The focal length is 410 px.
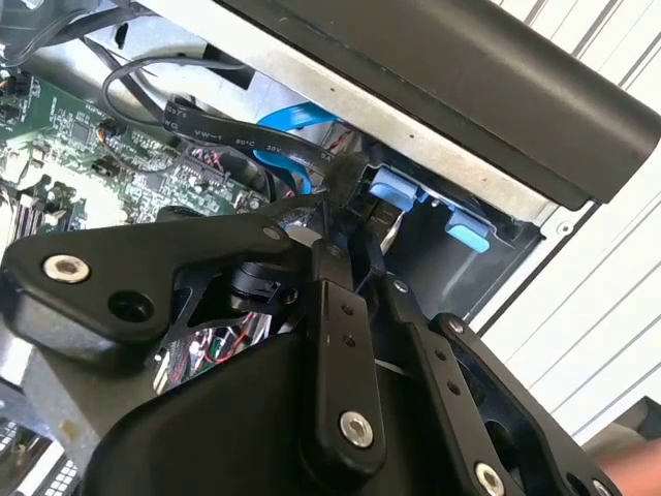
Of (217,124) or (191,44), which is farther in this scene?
(191,44)

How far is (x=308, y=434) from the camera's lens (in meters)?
0.07

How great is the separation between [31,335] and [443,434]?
0.07 meters

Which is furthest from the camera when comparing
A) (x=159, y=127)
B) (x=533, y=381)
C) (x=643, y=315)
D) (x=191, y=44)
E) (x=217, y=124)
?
(x=533, y=381)

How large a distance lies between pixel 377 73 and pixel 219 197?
205mm

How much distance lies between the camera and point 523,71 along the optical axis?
12.0 cm

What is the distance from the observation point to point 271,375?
76mm

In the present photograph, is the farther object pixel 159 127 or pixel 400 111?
pixel 159 127

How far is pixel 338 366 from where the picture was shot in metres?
0.08

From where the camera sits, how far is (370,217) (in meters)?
0.16

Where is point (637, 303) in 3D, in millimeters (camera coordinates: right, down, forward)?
(251, 46, 328)

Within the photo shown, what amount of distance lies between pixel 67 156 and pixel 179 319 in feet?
0.89

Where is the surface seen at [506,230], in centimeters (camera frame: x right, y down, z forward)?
(6.7, -0.6, 15.3)

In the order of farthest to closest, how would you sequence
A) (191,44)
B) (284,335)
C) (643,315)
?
(643,315) → (191,44) → (284,335)

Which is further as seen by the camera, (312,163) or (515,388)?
(312,163)

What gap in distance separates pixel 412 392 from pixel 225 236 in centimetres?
5.6

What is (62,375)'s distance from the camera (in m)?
0.06

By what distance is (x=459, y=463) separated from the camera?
0.07m

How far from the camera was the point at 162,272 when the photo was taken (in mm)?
79

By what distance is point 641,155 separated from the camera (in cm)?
12.5

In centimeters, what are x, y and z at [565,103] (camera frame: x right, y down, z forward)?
(7.1, -4.3, 12.2)

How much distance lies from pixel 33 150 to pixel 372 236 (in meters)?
0.28

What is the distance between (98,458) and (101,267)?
0.03m
